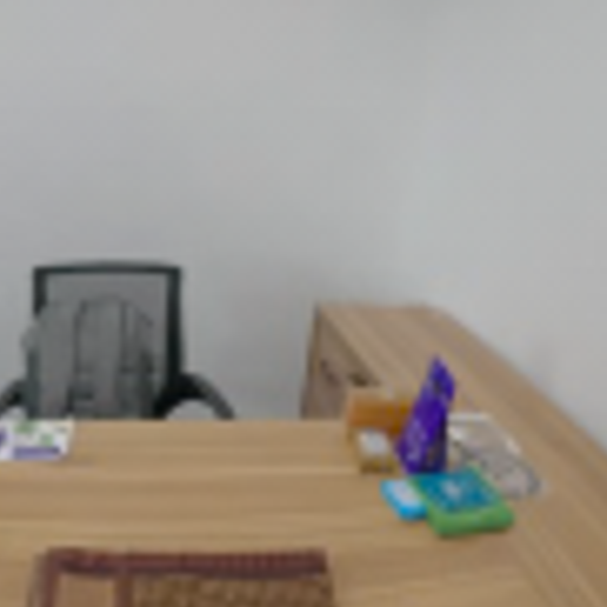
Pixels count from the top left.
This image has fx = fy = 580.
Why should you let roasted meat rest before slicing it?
Resting lets the juices settle back into the meat so it stays moist when cut.
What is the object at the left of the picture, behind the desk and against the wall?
a black mesh-backed office chair
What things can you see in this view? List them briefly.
wooden desk, office chair, grey backpack, purple packet, green and blue packs, brown patterned item
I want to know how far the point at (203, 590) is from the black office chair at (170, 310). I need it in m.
~1.02 m
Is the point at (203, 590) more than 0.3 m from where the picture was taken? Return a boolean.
true
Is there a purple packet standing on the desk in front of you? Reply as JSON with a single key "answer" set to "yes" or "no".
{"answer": "yes"}
